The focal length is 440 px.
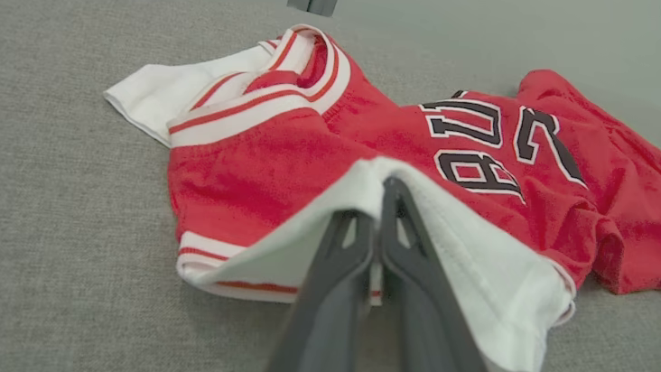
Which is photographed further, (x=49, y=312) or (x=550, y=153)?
(x=550, y=153)

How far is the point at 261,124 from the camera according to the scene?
0.19m

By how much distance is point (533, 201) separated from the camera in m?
0.24

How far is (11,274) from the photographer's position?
160mm

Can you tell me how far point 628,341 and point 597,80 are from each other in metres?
0.81

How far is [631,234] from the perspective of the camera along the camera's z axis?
27.3 cm

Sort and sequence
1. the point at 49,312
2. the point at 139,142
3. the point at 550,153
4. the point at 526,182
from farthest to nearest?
the point at 550,153
the point at 526,182
the point at 139,142
the point at 49,312

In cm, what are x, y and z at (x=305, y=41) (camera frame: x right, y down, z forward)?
(-1.7, -9.8, 29.8)

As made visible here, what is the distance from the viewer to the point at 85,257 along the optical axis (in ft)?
0.56

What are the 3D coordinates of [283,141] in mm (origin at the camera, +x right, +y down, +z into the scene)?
(-20, -20, 193)

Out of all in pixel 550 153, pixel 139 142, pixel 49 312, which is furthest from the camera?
pixel 550 153

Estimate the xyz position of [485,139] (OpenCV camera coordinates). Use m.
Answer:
(0.089, -0.027, 0.247)

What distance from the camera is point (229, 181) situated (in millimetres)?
194

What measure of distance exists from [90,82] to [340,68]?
0.14 metres

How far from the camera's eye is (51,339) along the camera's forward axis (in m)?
0.15

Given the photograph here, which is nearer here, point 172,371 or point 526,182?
point 172,371

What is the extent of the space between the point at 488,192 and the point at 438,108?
5.3 cm

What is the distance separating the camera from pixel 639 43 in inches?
32.14

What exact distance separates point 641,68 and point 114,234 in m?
1.04

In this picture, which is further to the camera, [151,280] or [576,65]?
[576,65]

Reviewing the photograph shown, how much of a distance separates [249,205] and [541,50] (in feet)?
2.60

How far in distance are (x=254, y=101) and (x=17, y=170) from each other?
99 mm

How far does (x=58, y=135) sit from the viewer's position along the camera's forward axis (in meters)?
0.20
